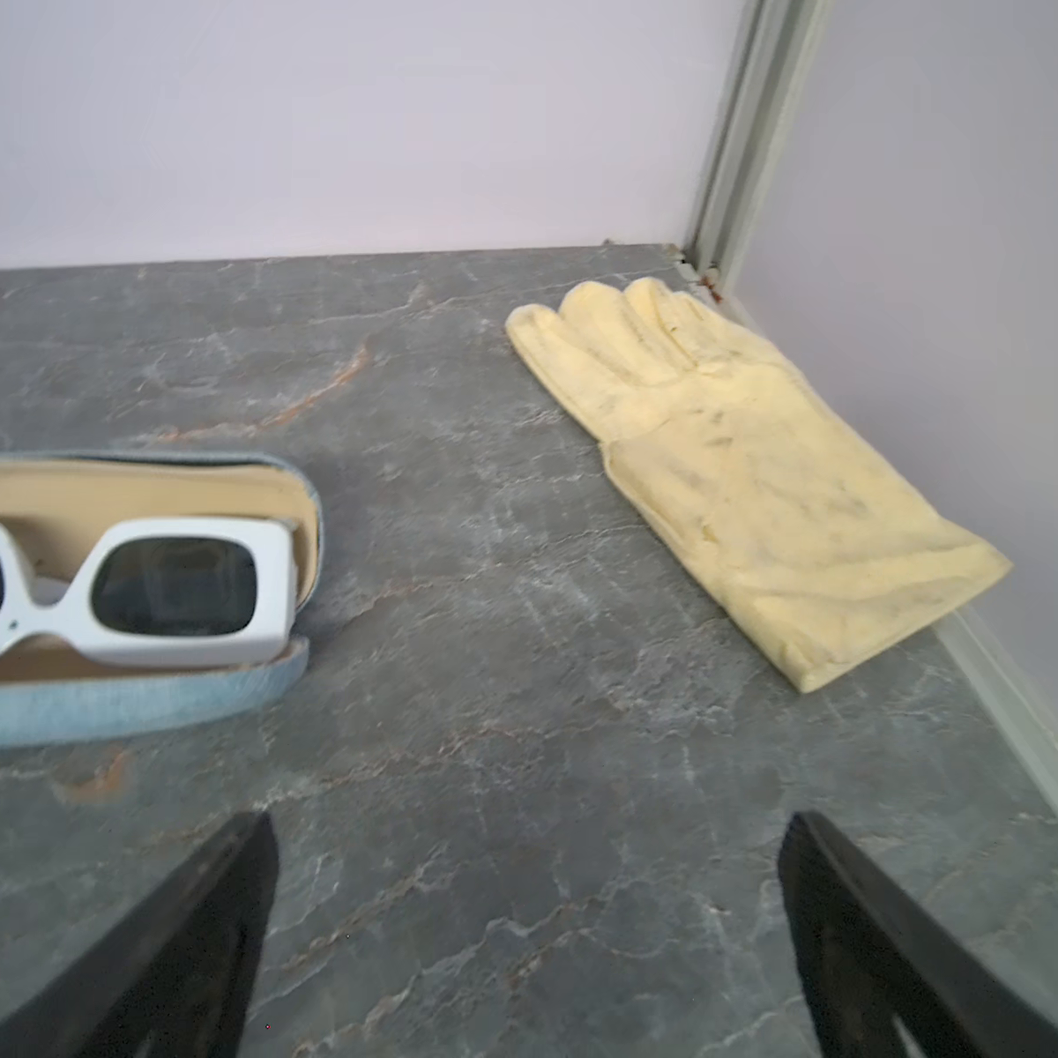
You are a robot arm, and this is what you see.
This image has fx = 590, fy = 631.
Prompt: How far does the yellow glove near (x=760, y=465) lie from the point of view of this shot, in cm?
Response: 28.2

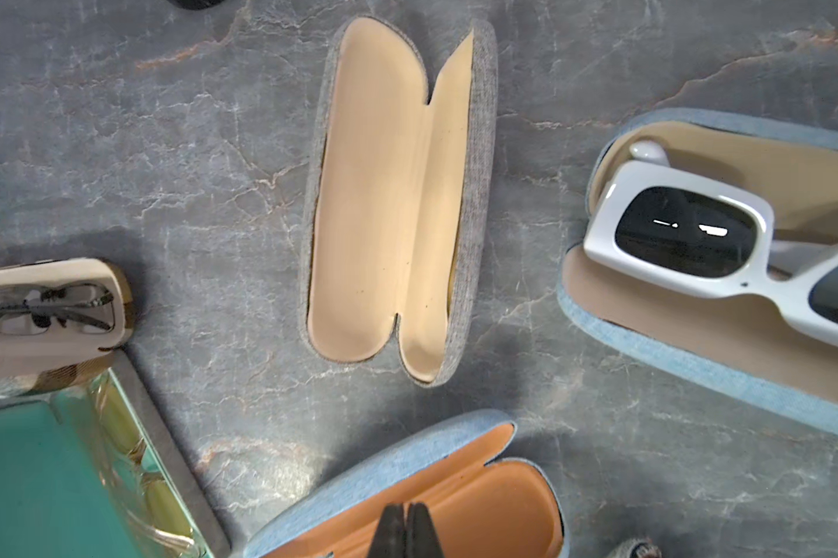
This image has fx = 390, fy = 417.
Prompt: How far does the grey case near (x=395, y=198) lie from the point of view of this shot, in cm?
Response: 21.5

